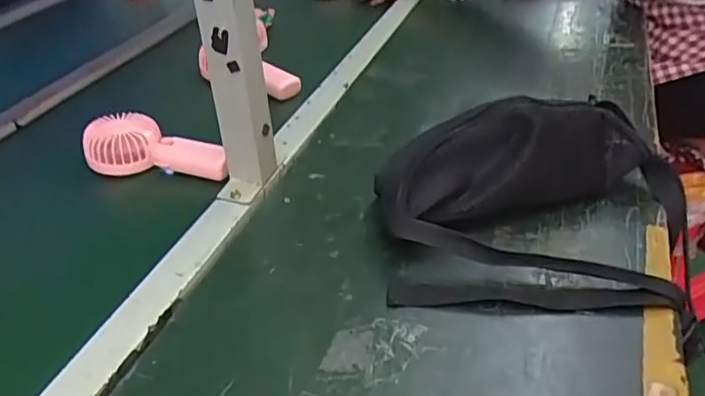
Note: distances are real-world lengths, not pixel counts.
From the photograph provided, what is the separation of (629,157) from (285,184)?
35.3 cm

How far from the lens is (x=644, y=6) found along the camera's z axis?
101.6 centimetres

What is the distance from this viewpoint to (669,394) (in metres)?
0.409

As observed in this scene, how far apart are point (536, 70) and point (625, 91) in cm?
21.1

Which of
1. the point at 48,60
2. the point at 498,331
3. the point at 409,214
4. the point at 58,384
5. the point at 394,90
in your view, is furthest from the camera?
the point at 48,60

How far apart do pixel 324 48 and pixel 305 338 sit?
3.007 ft

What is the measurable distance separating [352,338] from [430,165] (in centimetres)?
17.7

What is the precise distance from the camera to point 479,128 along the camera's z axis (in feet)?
1.811

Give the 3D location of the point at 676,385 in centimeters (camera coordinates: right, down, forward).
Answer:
(22.7, 13.1, 41.5)

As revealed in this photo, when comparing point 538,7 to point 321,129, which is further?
point 538,7

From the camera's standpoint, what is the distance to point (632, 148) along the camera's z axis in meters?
0.584

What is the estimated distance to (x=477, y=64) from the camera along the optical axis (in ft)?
3.346

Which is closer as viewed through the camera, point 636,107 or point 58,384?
point 58,384

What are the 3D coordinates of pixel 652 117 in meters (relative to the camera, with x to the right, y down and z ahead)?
(0.362, -0.097, 0.714)

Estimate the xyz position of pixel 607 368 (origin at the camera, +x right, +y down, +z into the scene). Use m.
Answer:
(0.187, 0.125, 0.435)

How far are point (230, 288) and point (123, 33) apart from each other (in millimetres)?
1027

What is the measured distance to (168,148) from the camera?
0.678 meters

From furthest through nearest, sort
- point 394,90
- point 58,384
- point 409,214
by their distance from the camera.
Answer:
point 394,90 > point 409,214 > point 58,384

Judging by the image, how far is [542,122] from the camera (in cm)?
56.1

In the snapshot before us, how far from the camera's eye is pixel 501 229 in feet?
1.851

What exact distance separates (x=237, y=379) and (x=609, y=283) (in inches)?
12.22

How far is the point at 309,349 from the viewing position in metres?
0.467

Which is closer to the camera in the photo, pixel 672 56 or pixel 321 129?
pixel 321 129
